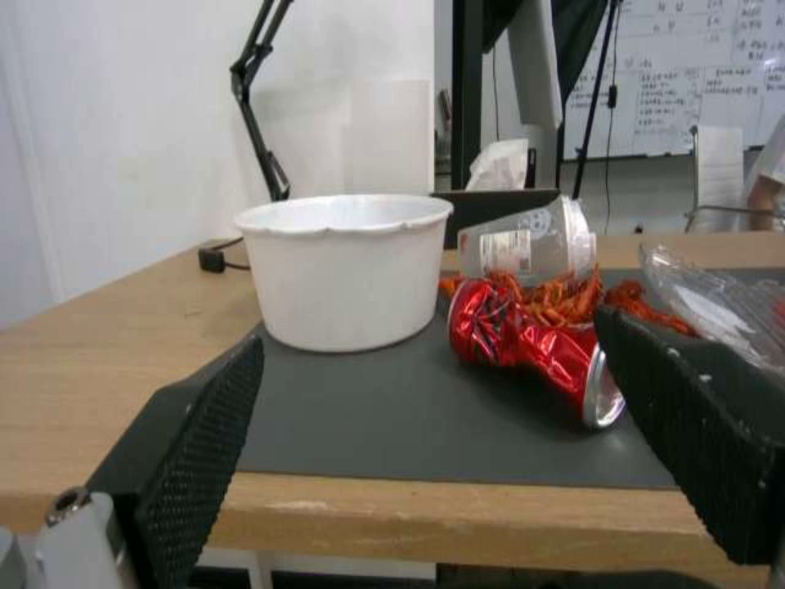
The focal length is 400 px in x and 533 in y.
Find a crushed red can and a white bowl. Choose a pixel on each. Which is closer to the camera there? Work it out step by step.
Crushed red can: pixel (531, 348), depth ~ 25.6 cm
White bowl: pixel (343, 279), depth ~ 33.6 cm
Depths: 25.6 < 33.6
Answer: crushed red can
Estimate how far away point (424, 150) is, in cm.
76.0
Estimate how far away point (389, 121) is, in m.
0.753
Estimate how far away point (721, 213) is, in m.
1.773
